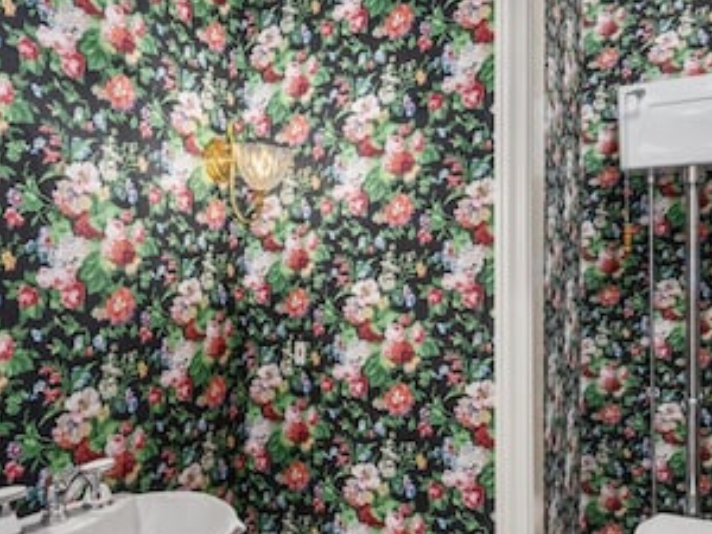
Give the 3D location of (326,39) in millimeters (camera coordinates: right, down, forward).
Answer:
(-83, -672, 1810)

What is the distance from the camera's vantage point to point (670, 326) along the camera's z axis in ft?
8.06

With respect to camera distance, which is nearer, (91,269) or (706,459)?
(91,269)

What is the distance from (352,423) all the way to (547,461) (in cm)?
66

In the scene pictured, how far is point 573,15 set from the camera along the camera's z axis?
2378 millimetres

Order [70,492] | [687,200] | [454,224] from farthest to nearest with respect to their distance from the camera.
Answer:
1. [687,200]
2. [454,224]
3. [70,492]

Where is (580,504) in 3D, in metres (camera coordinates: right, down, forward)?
(0.99, 1.05, 2.53)

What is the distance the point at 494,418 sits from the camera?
1.53 m

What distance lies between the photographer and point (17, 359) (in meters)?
1.34

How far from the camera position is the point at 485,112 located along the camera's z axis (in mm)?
1564

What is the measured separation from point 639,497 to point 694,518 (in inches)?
12.1

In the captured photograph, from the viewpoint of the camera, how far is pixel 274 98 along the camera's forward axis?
190cm

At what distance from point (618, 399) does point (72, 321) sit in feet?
7.13

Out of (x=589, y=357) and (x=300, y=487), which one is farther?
(x=589, y=357)

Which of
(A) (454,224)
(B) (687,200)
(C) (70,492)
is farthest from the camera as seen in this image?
(B) (687,200)

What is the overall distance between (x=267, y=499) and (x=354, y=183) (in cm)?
103

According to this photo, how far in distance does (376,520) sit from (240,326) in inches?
28.9

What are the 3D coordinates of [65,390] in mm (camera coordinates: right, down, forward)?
(-682, 295, 1422)

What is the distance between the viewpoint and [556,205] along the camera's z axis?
2.04 metres

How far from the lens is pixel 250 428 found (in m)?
1.91

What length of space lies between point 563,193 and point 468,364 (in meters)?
0.94

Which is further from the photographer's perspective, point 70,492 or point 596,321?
point 596,321

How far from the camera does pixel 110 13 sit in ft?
5.17
